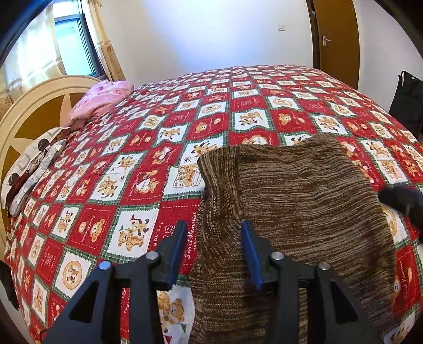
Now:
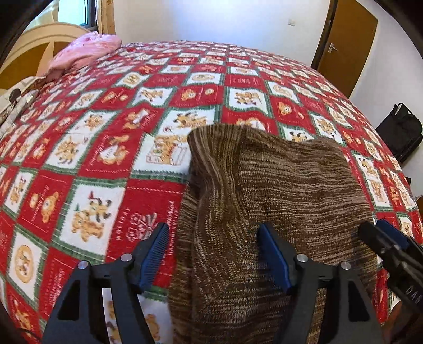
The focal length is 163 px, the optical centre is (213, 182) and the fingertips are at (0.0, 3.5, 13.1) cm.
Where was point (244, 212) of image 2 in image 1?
[241, 206]
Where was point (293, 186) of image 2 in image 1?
[286, 182]
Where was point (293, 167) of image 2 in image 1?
[286, 167]
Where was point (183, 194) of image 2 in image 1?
[200, 204]
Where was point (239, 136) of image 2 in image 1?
[234, 153]
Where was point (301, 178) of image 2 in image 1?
[293, 174]
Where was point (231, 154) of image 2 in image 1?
[231, 168]
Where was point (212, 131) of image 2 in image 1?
[214, 154]
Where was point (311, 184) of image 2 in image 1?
[304, 177]
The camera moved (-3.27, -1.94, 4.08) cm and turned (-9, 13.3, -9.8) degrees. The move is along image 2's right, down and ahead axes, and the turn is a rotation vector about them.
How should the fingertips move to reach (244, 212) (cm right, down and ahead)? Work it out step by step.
Match in image 1: (241, 206)
Lens distortion: small
Corrected for the turn = (241, 206) rotated by (9, -13.3, 9.8) degrees = (201, 181)
Disparity in x = 201 - 244 = -43 px
Pixels from centre = 201 - 213 = -12 px
Depth = (focal length * move right - pixels from centre * move ahead) / disparity = (163 * (-3.27) - (-12) * 4.08) / (-43) = (-533.01 - (-48.96)) / (-43) = -484.05 / (-43) = 11.3 cm
Right of the camera = (x - centre x) * depth / focal length = (244 - 213) * 11.3 / 163 = 2.1 cm
Down from the camera = (y - centre y) * depth / focal length = (212 - 182) * 11.3 / 163 = 2.1 cm
From the fingertips = (right, down, depth) - fingertips = (2.1, 2.1, 11.3) - (0.0, 3.5, 13.1) = (2.1, -1.4, -1.8) cm
Between the fingers? maybe
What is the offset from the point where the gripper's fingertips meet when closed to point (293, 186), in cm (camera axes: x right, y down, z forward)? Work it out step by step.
Match in image 1: (286, 182)
Lens distortion: small
Corrected for the turn = (286, 182) rotated by (9, -13.3, 9.8) degrees = (246, 166)
Disparity in x = 246 - 293 = -47 px
Pixels from centre = 246 - 213 = 33 px
Depth = (focal length * move right - pixels from centre * move ahead) / disparity = (163 * (-3.27) - 33 * 4.08) / (-47) = (-533.01 - 134.64) / (-47) = -667.65 / (-47) = 14.2 cm
Right of the camera ~ 7.7 cm
Down from the camera ~ 0.4 cm
From the fingertips = (right, down, depth) - fingertips = (7.7, 0.4, 14.2) - (0.0, 3.5, 13.1) = (7.7, -3.1, 1.1) cm
Between the fingers? no
